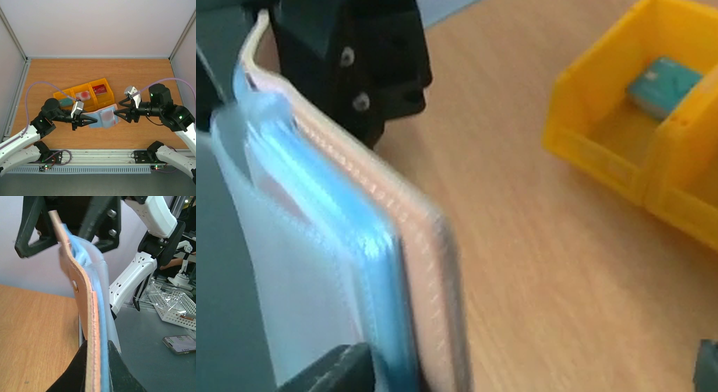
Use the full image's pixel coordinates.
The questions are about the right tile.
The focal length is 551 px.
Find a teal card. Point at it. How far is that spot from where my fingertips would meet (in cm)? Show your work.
Where the fingertips would meet: pixel (534, 373), depth ≈ 9.5 cm
Teal card: pixel (661, 85), depth ≈ 52.5 cm
Forward = object depth - fingertip depth = 52.5 - 9.5 = 43.0 cm
Right of the fingertips ≈ 12.4 cm
Down from the fingertips ≈ -12.3 cm
Total distance = √(forward² + right² + down²) = √(43.0² + 12.4² + (-12.3)²) = 46.4 cm
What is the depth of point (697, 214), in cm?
41.2
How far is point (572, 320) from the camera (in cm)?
43.8
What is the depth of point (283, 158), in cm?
9.9
